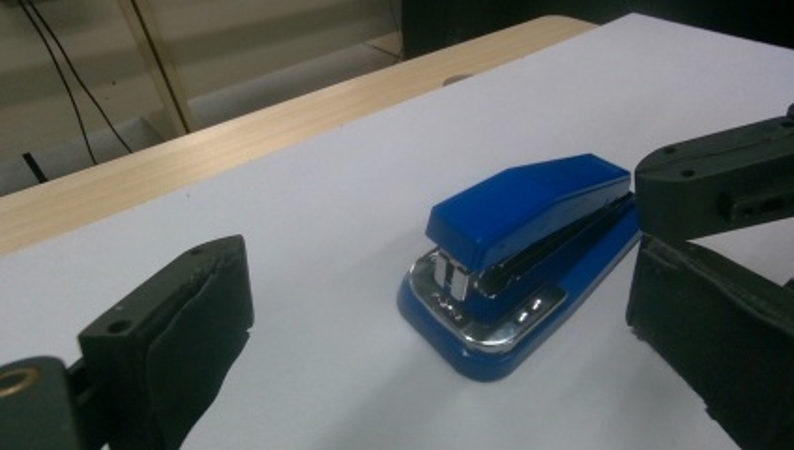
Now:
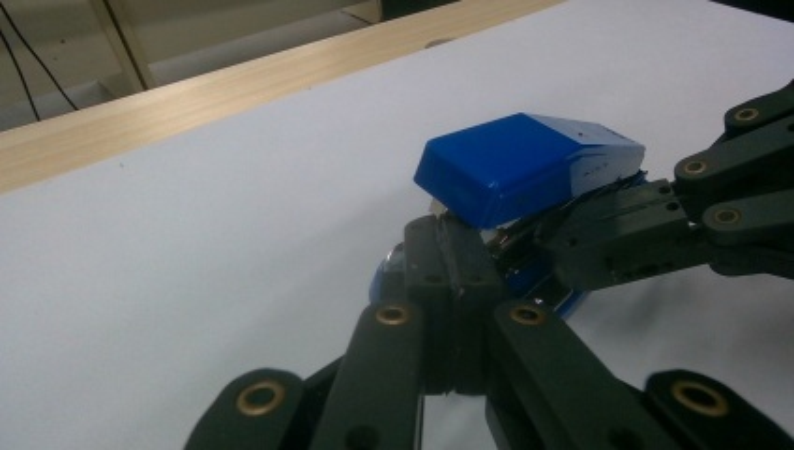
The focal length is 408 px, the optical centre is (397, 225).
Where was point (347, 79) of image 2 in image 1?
[374, 117]
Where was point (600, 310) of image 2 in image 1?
[597, 315]
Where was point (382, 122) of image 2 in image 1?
[406, 155]
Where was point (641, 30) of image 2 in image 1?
[645, 62]
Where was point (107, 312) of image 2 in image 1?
hidden
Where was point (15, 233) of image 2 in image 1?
[107, 254]
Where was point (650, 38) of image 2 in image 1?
[653, 68]
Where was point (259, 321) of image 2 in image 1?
[305, 325]
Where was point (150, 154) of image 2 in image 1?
[209, 187]
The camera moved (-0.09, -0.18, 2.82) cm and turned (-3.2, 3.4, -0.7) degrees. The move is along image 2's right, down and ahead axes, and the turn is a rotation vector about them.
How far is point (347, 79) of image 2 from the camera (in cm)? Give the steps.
Match in image 1: (374, 117)
Lens distortion: small
Without the rotation = (374, 117) rotated by (3.2, -3.4, 0.7) degrees = (351, 91)
Disparity in y = 91 - 79 = 12 px
Pixels from centre = 91 - 225 = -134 px
Depth = (focal length * move down - pixels from centre * move ahead) / disparity = (408 * (-0.18) - (-134) * 2.82) / 12 = (-73.44 - (-377.88)) / 12 = 304.44 / 12 = 25.4 cm
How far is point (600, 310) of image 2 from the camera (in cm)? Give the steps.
Match in image 1: (597, 315)
Lens distortion: small
Without the rotation = (597, 315) rotated by (3.2, -3.4, 0.7) degrees = (565, 292)
Disparity in x = 565 - 600 = -35 px
Pixels from centre = 565 - 397 = 168 px
Depth = (focal length * move right - pixels from centre * move ahead) / disparity = (408 * (-0.09) - 168 * 2.82) / (-35) = (-36.72 - 473.76) / (-35) = -510.48 / (-35) = 14.6 cm
